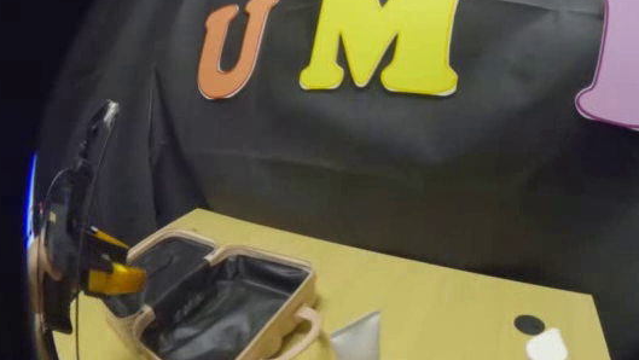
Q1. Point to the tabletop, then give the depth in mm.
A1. column 448, row 341, 499mm

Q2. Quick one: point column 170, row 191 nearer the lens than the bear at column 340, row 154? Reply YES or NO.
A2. no bear in this image

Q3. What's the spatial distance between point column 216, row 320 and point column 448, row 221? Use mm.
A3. 478

